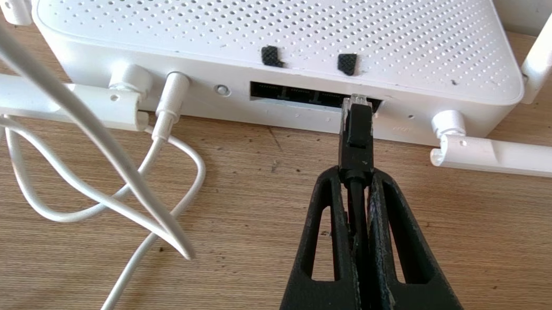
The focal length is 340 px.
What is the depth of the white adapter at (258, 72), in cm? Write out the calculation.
Actual span ≈ 19.1 cm
Edges: (67, 72), (520, 72)
Apparent span = 520 - 67 = 453 px
Depth = focal length × actual span / apparent span = 340 × 19.1 / 453 = 14.3 cm
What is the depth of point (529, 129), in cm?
19.0
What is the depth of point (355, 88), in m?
0.137
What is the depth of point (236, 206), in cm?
13.5
